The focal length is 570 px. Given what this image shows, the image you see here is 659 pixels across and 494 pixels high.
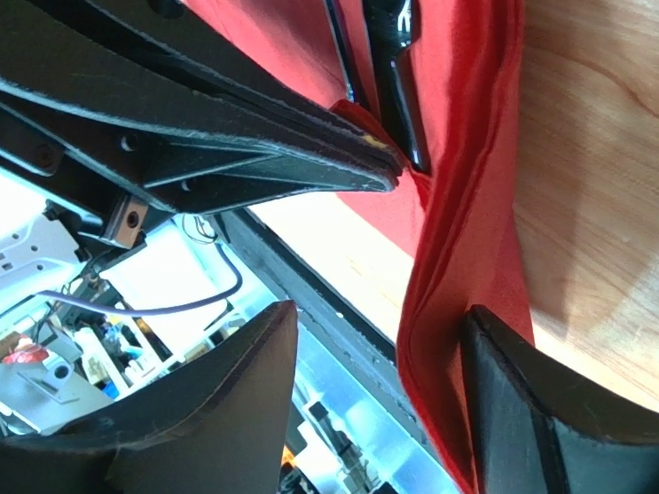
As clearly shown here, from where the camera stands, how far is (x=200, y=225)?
671 millimetres

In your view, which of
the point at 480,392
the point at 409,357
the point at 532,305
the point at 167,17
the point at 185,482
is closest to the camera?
the point at 185,482

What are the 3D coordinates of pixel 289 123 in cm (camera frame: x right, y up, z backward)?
(-1.1, 3.5, -16.6)

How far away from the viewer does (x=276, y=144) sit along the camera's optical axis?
0.535ft

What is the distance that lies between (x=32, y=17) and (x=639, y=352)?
177mm

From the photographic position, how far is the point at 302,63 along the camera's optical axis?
0.213 m

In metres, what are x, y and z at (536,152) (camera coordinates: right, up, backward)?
(0.052, 0.023, -0.139)

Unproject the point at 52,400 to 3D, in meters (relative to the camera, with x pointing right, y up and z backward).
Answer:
(-0.498, -0.278, -1.076)

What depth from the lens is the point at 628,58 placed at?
10.1 cm

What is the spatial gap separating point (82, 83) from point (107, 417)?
0.313 ft

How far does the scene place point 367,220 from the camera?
0.857 feet

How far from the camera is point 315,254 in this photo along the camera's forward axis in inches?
15.45

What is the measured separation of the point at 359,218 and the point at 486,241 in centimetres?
13.6

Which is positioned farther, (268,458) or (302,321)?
(302,321)

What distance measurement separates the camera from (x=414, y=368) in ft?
0.450

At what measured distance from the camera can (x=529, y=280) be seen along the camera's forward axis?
0.180 meters

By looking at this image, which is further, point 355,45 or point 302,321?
point 302,321

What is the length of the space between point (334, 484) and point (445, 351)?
1094mm

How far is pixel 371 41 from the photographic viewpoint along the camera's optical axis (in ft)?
0.526

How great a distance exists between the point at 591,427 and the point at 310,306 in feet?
1.450

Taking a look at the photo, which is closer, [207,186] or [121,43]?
[121,43]

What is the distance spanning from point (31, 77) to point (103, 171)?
42 mm

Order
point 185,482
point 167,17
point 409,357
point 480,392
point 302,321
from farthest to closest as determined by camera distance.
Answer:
point 302,321 → point 167,17 → point 409,357 → point 480,392 → point 185,482
